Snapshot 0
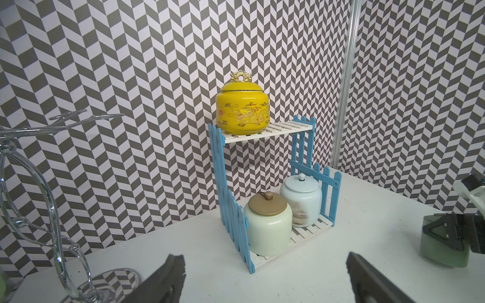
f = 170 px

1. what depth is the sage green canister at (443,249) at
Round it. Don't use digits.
thirty-six centimetres
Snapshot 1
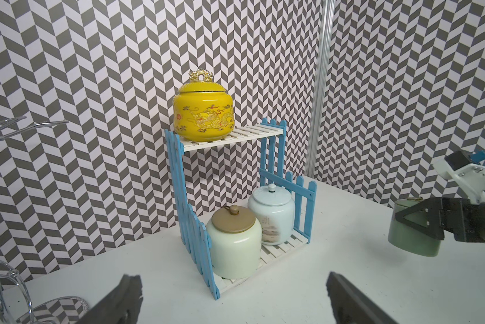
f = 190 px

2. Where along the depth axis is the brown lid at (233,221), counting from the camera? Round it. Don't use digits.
forty-two centimetres
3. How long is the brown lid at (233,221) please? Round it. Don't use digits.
ten centimetres
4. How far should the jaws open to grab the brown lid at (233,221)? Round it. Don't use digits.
six centimetres
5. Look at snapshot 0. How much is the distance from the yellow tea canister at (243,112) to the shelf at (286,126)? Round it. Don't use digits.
seventeen centimetres
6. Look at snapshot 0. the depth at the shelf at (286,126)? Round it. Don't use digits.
forty-nine centimetres
